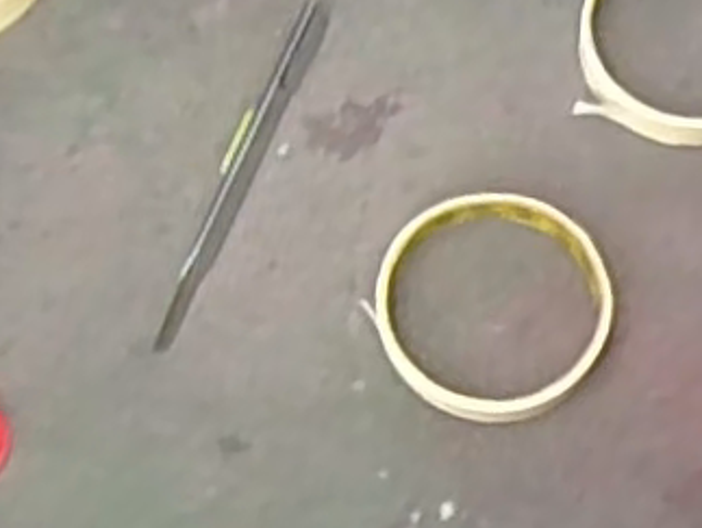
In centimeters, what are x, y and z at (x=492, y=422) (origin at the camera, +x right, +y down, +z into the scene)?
(5.1, 5.8, 49.3)

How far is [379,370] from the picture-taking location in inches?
19.93

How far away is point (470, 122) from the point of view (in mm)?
531

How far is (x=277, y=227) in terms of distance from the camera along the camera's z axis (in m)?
0.527

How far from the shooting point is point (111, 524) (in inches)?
19.48

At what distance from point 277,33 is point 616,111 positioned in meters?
0.139

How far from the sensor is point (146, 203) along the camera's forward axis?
534mm

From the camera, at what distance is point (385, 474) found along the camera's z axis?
1.623ft

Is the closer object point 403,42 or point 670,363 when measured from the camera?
point 670,363

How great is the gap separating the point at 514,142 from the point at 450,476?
13.3 centimetres

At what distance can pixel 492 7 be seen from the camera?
1.795 ft

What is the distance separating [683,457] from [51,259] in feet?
0.822

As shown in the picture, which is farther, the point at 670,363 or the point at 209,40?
the point at 209,40

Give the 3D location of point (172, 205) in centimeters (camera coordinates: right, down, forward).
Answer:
(-6.9, -2.3, 53.2)

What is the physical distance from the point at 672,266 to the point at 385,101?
0.130 metres

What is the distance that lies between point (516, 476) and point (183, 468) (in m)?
0.120

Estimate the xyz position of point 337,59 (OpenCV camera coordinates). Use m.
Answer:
(-0.005, -0.083, 0.544)

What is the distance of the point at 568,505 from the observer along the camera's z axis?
0.483 m

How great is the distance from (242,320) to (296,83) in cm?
9.8

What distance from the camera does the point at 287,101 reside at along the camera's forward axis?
539mm

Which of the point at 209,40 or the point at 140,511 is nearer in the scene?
the point at 140,511
